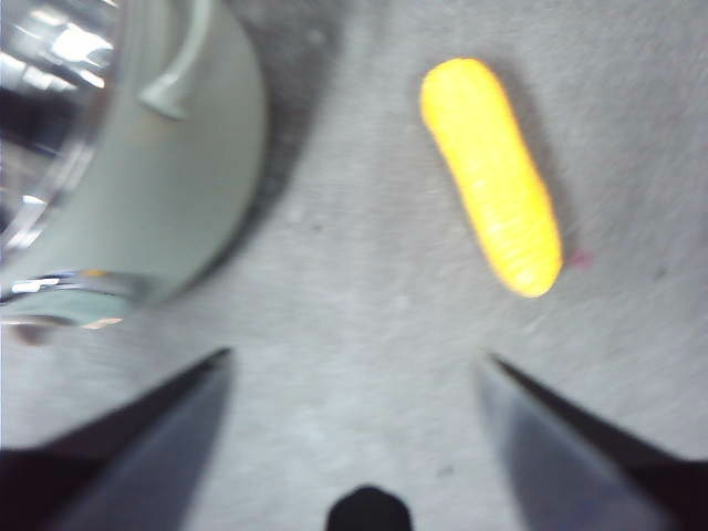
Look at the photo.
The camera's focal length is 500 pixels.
If the gripper's shell got scuffed by the lid, which side, left or right in the camera's view, would the scuff least likely be on?
right
With zero at the image's left edge, would a horizontal ruler reading at the yellow corn exceed one at the lid?
yes
For someone facing the lens head-on, which arm, right or left, would have to reach across their body to touch the yellow corn?
right
